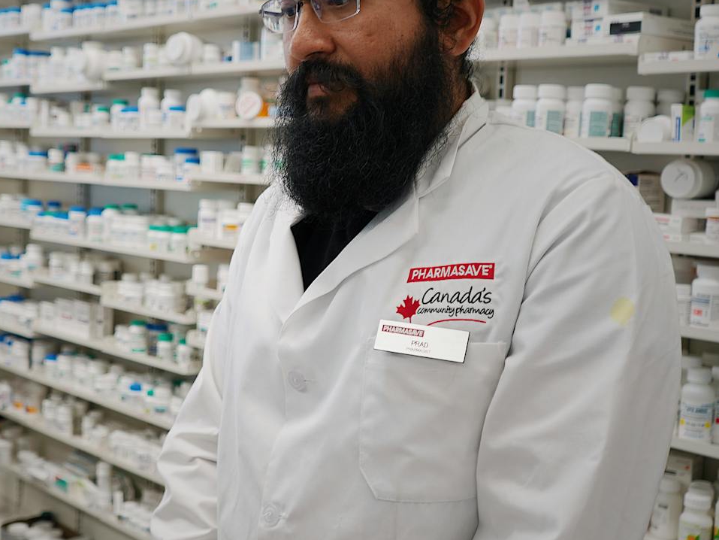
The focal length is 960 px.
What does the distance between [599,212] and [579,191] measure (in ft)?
0.14

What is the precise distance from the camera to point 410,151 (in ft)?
4.64

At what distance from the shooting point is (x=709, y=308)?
91.4 inches

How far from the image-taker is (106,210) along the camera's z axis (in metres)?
3.82

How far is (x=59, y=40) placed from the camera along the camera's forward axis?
436 centimetres

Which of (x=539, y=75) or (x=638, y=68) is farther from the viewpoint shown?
(x=539, y=75)

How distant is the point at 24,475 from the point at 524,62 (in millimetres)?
3022

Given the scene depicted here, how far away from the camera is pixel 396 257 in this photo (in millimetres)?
1347

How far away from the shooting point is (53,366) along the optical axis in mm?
4145

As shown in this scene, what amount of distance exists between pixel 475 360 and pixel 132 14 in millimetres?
2857

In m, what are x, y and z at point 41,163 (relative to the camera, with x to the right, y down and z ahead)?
(-1.43, -0.48, 4.21)

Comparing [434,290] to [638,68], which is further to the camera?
[638,68]

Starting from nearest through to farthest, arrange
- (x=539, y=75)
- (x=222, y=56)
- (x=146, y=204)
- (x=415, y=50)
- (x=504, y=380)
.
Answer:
1. (x=504, y=380)
2. (x=415, y=50)
3. (x=539, y=75)
4. (x=222, y=56)
5. (x=146, y=204)

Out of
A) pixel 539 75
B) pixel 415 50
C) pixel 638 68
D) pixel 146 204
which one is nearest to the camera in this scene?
pixel 415 50

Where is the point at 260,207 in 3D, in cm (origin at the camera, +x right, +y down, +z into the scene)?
(-17, -11, 167)

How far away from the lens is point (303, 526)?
1267 millimetres

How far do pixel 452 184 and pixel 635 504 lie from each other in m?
0.49

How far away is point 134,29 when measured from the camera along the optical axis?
3784mm

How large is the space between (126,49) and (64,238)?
2.81ft

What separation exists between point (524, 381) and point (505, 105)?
168cm

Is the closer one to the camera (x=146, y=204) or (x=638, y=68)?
(x=638, y=68)

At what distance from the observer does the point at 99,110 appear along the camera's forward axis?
3867 millimetres

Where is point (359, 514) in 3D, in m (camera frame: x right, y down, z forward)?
(0.00, 0.31, 1.24)
